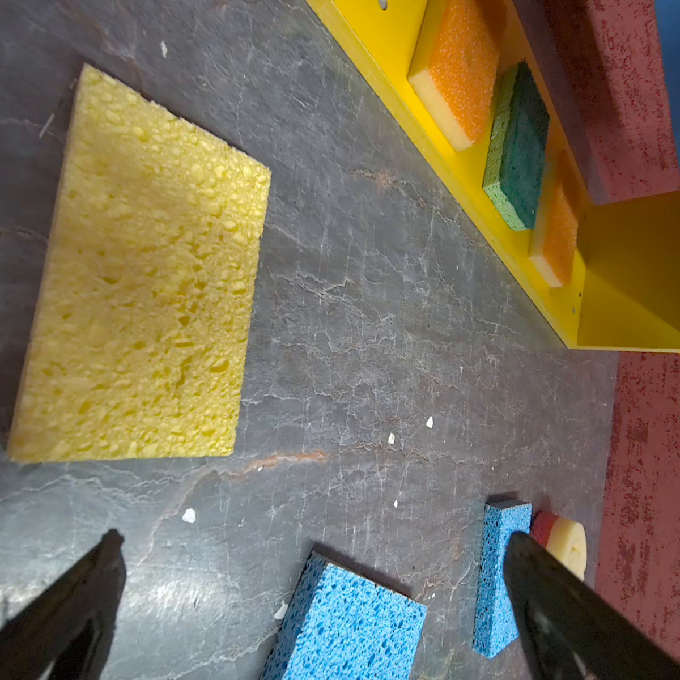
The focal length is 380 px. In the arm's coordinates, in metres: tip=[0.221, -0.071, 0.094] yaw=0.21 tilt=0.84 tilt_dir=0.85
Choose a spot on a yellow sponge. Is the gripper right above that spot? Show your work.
Yellow sponge: pixel (146, 277)
Going straight down, the gripper lands at: (168, 467)
Error right in the picture ≈ -0.015 m
Error up in the picture ≈ 0.071 m
Picture right, in the arm's axes = (cos(yaw), sin(yaw)) = (cos(0.21), sin(0.21)) = (0.978, 0.208)
Picture up, in the arm's axes = (-sin(yaw), cos(yaw)) = (-0.208, 0.978)
Move = error right × picture right + error up × picture up = -0.015 × (0.978, 0.208) + 0.071 × (-0.208, 0.978) = (-0.029, 0.066) m
Goal = tip + move = (0.221, -0.071) + (-0.029, 0.066) = (0.192, -0.005) m
Length of the move = √((-0.029)² + 0.066²) = 0.072 m
Lined up (within 0.02 m)? 0.072 ≥ 0.02, so no
